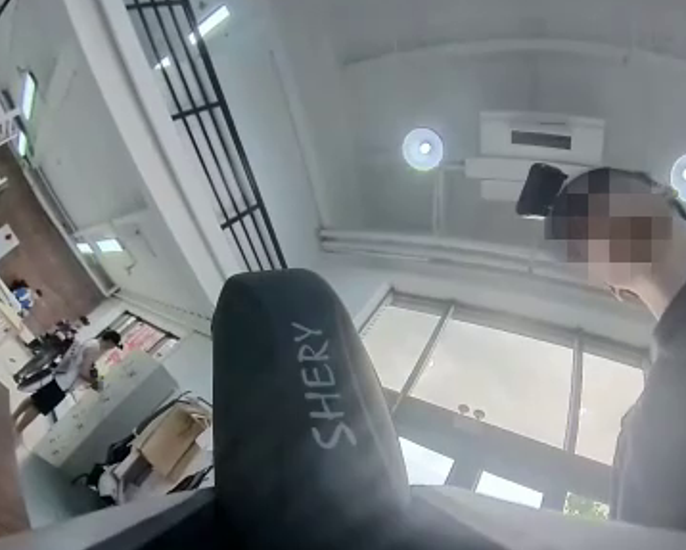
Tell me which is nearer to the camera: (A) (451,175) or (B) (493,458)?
(B) (493,458)

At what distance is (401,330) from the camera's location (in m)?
3.730

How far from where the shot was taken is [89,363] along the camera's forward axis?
89.82 inches

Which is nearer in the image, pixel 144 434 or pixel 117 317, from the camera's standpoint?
pixel 144 434

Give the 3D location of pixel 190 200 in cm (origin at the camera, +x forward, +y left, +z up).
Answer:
(267.0, 146.8, 79.2)

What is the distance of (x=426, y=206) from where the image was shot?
470.7cm

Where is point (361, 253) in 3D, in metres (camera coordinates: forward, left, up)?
(4.766, -0.295, 0.345)

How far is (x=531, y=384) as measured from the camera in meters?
2.708

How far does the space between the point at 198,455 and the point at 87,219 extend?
5.431 meters

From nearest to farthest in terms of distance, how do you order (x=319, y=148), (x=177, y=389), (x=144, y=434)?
(x=144, y=434) < (x=177, y=389) < (x=319, y=148)

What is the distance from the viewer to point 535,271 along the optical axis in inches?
129.20

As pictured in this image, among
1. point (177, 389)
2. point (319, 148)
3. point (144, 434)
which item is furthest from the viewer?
point (319, 148)

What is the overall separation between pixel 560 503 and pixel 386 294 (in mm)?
3241

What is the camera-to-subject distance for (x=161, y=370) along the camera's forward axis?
2914mm

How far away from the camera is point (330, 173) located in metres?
4.743

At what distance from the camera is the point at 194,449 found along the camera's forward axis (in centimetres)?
226.1

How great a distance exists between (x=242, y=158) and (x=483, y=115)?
9.429 feet

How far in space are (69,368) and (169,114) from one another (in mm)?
2728

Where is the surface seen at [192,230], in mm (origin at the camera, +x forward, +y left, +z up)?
(2790, 1520, 505)

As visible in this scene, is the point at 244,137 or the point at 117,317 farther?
the point at 117,317

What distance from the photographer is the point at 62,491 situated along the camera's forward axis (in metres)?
1.391

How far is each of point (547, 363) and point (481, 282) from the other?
1248mm

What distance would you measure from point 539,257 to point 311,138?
345.7 cm
